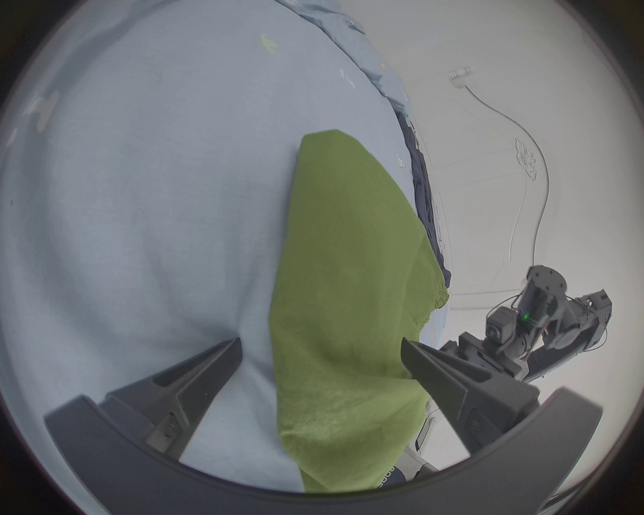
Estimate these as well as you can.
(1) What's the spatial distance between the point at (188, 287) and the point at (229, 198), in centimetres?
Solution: about 4.9 centimetres
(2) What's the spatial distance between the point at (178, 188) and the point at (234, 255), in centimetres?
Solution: about 4.3 centimetres
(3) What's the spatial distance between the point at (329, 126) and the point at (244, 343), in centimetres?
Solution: about 21.2 centimetres
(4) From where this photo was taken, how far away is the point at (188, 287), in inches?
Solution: about 2.5 inches
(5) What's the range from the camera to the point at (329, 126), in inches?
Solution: about 6.4 inches
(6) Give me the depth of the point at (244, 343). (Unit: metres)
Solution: about 0.079 metres
